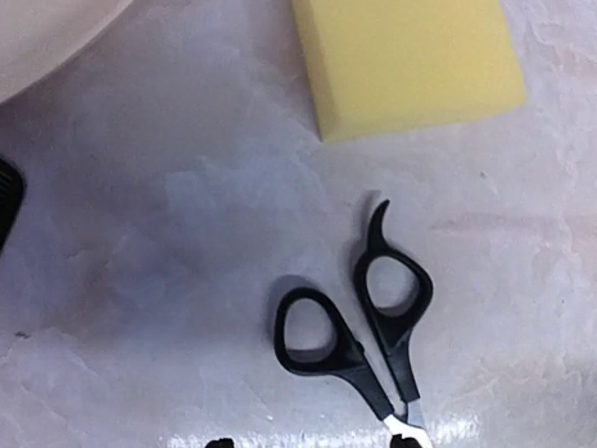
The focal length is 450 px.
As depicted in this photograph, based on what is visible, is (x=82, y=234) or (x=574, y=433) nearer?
(x=82, y=234)

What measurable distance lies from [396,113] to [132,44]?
9.7 cm

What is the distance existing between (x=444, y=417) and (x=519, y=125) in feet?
0.409

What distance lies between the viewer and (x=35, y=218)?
5.67 inches

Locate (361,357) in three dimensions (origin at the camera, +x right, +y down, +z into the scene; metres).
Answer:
(0.023, 0.049, 0.159)

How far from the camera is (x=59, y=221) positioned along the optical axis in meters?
0.145

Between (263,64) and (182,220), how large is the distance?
0.203 ft

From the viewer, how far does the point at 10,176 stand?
141 millimetres

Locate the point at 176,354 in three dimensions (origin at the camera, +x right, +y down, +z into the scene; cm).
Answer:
(-4.3, 4.6, 15.1)

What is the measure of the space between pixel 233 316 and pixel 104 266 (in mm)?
48

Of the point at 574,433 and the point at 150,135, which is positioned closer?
the point at 150,135

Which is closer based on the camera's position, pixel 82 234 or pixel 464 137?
pixel 82 234

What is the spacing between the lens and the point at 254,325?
15.5 centimetres

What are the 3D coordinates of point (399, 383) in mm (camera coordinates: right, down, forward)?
(38, 60, 162)

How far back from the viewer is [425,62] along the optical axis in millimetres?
132

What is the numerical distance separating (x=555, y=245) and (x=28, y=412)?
22.5cm

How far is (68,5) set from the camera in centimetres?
14.0

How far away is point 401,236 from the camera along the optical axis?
0.163 meters

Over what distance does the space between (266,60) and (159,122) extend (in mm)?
44

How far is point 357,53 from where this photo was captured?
0.129 meters

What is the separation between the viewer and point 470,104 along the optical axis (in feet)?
0.443
